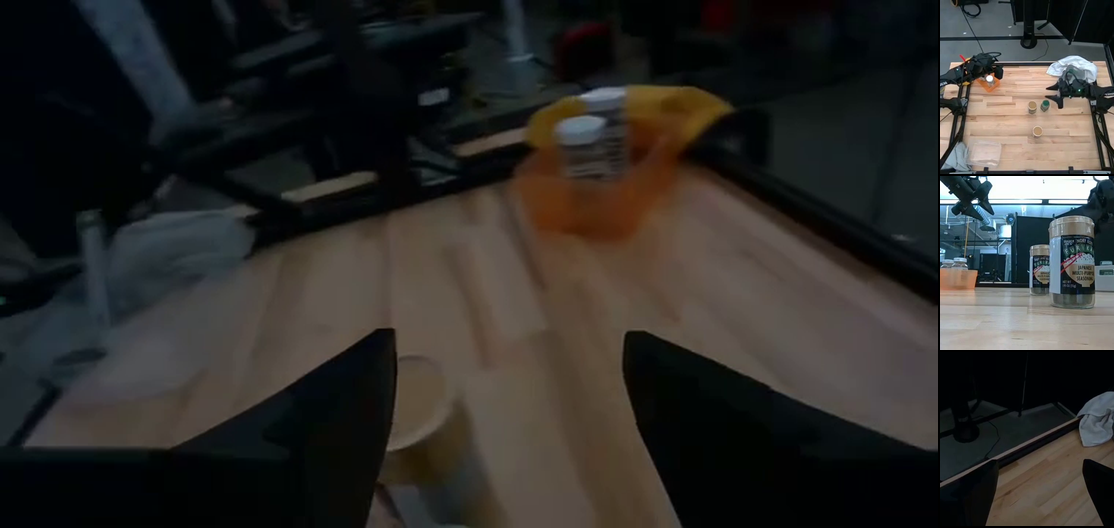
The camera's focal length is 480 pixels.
The off-center distance of the tan lid @ x=410, y=411 from the gripper centerline is four centimetres to the left.
Measured along the approach axis, the fingertips are short of the tan lid @ x=410, y=411 by eight centimetres.
